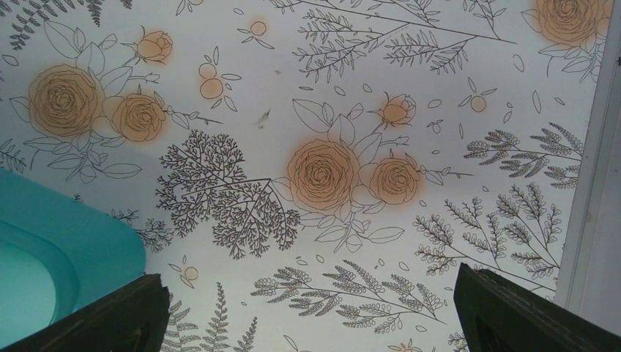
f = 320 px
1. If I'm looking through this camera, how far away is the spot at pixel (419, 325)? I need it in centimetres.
Approximately 18 cm.
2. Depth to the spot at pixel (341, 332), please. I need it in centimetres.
Maybe 18 cm.
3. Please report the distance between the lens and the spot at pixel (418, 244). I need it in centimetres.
Its depth is about 18 cm.
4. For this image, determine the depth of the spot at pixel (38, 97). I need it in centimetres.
It's about 17 cm away.
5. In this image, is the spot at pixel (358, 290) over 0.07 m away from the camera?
Yes
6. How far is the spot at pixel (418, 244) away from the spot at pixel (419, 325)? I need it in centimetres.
Looks like 5 cm.
